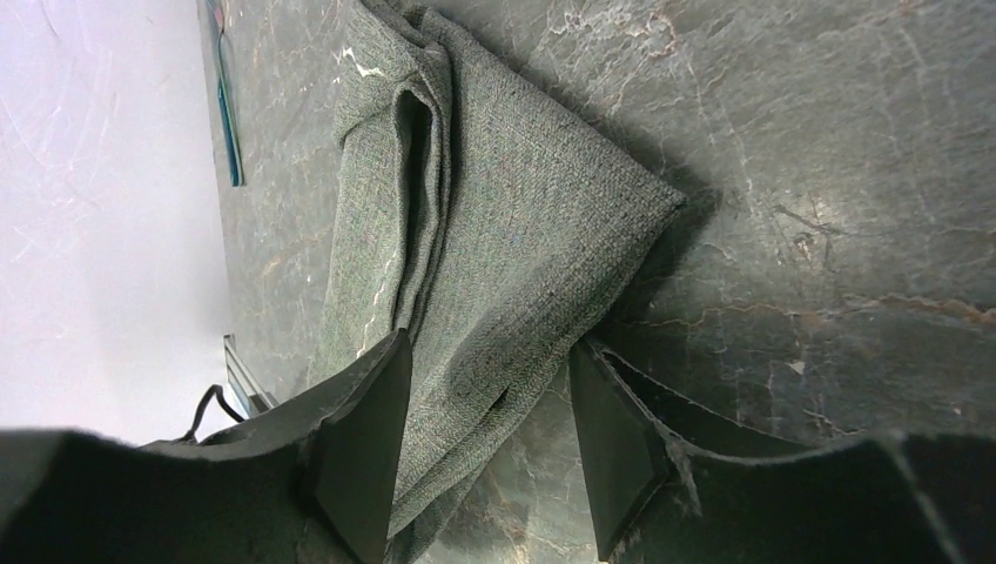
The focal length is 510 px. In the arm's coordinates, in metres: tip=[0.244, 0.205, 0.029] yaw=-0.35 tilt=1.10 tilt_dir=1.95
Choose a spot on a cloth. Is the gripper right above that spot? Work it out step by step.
Cloth: at (503, 216)
Going straight down, the gripper lands at: (489, 340)
Gap right in the picture ≈ -0.008 m (measured parallel to the ground, though from here the point appears right of the landing spot)
Gap up in the picture ≈ 0.036 m
Picture right, in the arm's axes = (cos(yaw), sin(yaw)) = (cos(-0.35), sin(-0.35)) = (0.939, -0.343)
Picture up, in the arm's axes = (-sin(yaw), cos(yaw)) = (0.343, 0.939)
Move = gap right × picture right + gap up × picture up = -0.008 × (0.939, -0.343) + 0.036 × (0.343, 0.939) = (0.005, 0.037) m
Goal = tip + move = (0.244, 0.205) + (0.005, 0.037) = (0.249, 0.242) m
Distance to move = √(0.005² + 0.037²) = 0.037 m
Lined up (within 0.02 m)? 0.037 ≥ 0.02, so no
